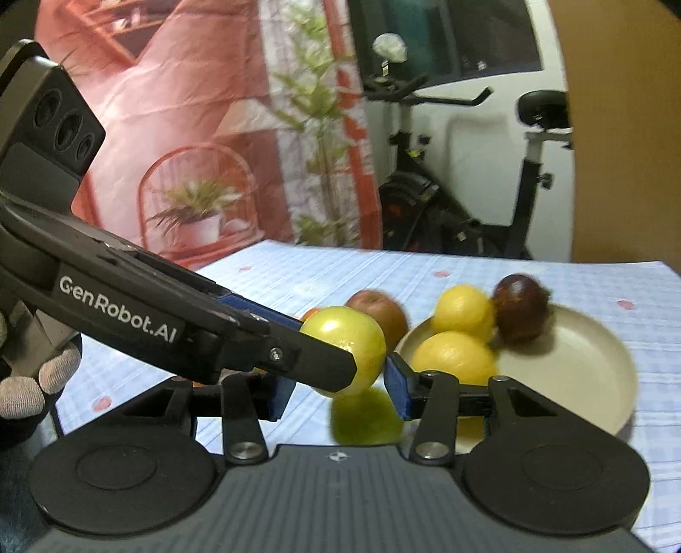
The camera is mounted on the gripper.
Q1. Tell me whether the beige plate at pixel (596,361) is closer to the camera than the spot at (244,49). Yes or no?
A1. Yes.

